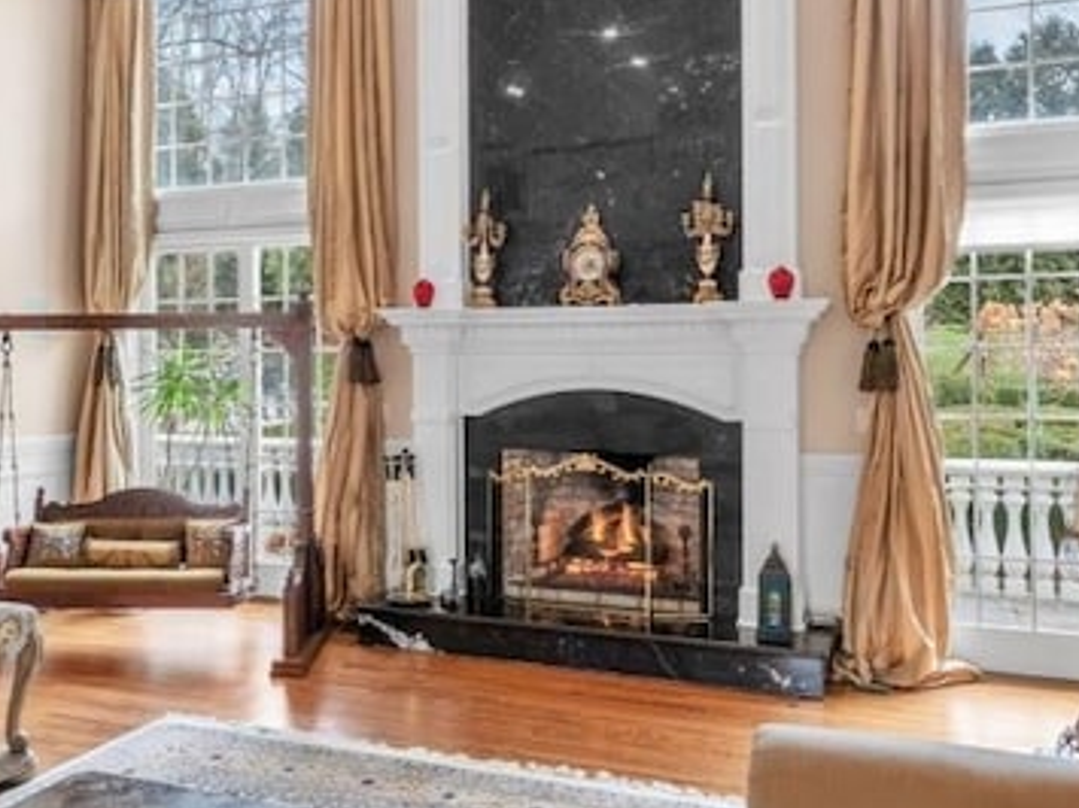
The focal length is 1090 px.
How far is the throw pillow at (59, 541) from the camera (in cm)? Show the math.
Edge pixels: (27, 544), (83, 544)
Actual span ≈ 28.1 cm
Span in the image = 83 - 27 = 56 px
Depth = focal length · actual span / span in the image = 1090 · 28.1 / 56 = 546.9 cm
